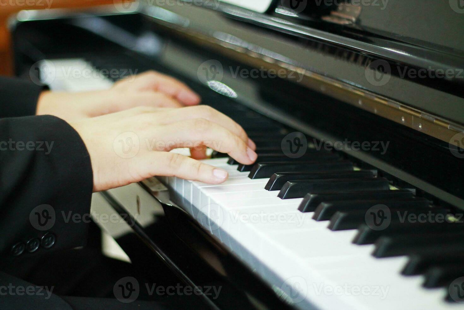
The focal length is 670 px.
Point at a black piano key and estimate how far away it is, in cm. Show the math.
Pixel: (366, 205)
Edges: (314, 211), (429, 201)
Apparent size = sqrt((429 - 314)^2 + (211 - 201)^2) = 115 px
True size ≈ 8.2 cm
Depth = focal length * true size / apparent size = 670 * 8.2 / 115 = 47.8 cm
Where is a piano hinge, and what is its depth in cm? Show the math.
Pixel: (344, 14)
Edges: (322, 19), (360, 10)
Apparent size = sqrt((360 - 322)^2 + (19 - 10)^2) = 39 px
True size ≈ 3.6 cm
Depth = focal length * true size / apparent size = 670 * 3.6 / 39 = 61.8 cm
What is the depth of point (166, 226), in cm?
54.2
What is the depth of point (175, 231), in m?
0.530
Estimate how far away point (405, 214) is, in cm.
46.9
